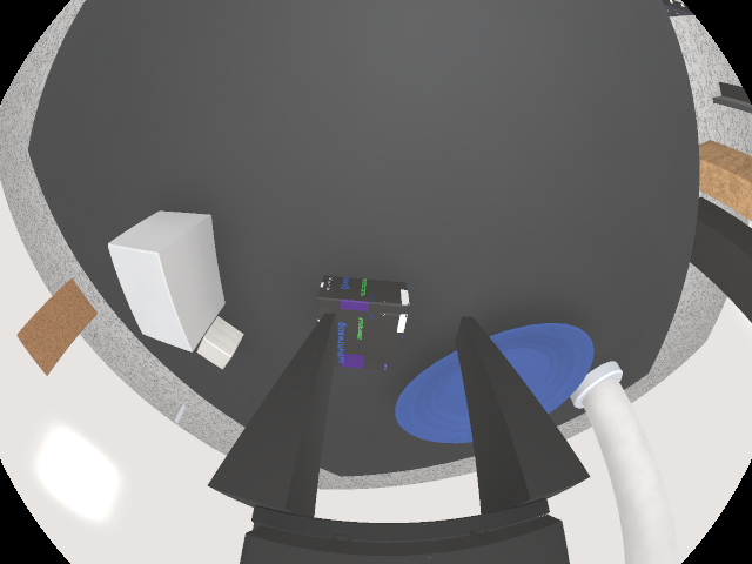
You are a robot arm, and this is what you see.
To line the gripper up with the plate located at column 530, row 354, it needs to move 14.1 cm right.
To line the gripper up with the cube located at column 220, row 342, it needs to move 14.8 cm left.
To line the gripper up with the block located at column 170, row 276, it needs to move 13.3 cm left.
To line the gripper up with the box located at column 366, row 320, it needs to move 1.9 cm left.
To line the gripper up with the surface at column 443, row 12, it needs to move 2.4 cm right.
